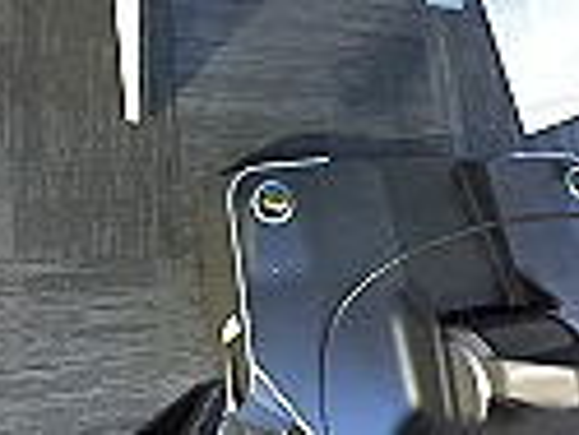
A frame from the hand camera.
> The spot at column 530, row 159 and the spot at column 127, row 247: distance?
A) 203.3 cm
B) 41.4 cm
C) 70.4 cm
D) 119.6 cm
C
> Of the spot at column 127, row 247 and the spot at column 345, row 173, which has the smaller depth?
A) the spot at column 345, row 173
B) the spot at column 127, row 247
A
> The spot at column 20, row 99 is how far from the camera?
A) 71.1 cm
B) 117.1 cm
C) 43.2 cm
A
